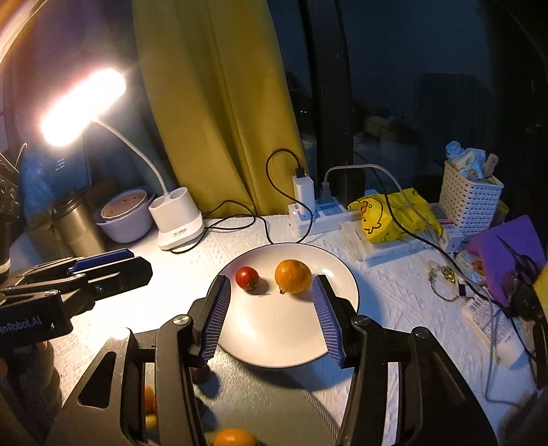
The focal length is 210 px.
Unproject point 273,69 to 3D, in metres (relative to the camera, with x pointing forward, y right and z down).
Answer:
(0.234, 0.003, -0.212)

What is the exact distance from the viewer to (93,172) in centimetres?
38.1

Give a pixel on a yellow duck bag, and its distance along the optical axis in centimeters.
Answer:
(400, 213), 25.8 centimeters

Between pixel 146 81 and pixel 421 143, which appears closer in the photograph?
pixel 146 81

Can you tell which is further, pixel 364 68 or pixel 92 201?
pixel 92 201

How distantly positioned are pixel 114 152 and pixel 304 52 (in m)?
0.485

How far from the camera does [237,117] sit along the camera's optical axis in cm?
30.8

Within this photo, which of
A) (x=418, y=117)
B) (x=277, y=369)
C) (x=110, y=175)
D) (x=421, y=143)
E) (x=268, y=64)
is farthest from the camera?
(x=110, y=175)

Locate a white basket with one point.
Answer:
(469, 202)

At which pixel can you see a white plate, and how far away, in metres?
(274, 336), 0.208 metres

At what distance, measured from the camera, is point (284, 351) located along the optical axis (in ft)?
0.622

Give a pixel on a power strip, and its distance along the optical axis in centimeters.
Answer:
(319, 214), 35.2 centimeters

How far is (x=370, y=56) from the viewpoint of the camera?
277mm

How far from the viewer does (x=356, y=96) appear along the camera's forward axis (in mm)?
335

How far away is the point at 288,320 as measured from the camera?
0.223 metres

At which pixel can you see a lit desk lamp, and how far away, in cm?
[178,220], 39.1 cm

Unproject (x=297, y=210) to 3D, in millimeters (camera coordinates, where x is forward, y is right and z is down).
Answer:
(376, 46, -25)

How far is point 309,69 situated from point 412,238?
1.123 feet

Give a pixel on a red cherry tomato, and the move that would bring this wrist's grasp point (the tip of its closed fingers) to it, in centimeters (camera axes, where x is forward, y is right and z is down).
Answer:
[247,278], offset (12.6, -3.0, 3.0)

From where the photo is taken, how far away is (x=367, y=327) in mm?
70

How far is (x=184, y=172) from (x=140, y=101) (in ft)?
0.574

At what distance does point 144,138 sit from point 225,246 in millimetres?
261

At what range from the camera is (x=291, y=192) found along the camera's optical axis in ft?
1.263
